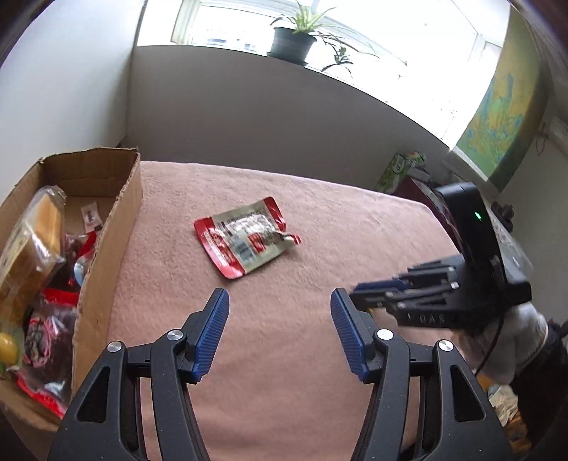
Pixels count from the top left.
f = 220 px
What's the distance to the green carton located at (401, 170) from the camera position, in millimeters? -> 860
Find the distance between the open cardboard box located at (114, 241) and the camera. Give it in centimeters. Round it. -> 15
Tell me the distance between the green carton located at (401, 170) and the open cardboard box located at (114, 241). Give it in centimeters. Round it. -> 104
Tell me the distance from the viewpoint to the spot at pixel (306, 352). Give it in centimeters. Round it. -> 17
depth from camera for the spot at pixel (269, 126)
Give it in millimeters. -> 696
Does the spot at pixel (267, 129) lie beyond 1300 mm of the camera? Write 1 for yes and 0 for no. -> 0
